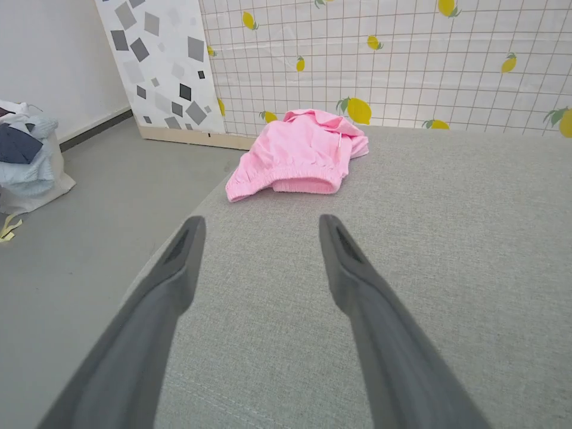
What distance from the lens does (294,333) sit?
250mm

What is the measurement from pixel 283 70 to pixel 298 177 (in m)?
0.81

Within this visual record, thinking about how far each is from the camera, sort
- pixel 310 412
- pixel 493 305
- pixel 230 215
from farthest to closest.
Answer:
1. pixel 230 215
2. pixel 493 305
3. pixel 310 412

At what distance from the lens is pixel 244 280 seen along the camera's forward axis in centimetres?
29.3

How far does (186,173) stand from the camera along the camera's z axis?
1.20 m

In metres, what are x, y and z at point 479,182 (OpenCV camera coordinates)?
(0.228, -0.038, 0.366)

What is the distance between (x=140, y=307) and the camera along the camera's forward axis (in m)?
0.07

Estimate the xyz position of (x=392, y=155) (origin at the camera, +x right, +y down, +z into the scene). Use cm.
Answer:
(15.1, -8.6, 43.3)

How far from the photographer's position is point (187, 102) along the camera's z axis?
1233mm

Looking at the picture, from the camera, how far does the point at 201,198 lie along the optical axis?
1052 millimetres

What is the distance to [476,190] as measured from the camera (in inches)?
14.00

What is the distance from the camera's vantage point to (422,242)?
303mm

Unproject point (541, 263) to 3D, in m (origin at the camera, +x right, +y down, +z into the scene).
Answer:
(0.223, 0.042, 0.274)

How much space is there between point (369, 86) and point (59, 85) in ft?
5.14

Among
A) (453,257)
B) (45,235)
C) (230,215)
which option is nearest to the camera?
(453,257)

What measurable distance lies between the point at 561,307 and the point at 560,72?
857mm

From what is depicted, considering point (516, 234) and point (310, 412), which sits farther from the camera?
point (516, 234)

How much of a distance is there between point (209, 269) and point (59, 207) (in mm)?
1152

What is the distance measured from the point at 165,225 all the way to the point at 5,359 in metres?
0.53

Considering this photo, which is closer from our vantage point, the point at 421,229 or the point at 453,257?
the point at 453,257

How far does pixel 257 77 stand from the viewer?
105.8 cm

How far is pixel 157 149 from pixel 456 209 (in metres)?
1.41

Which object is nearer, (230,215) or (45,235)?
(230,215)
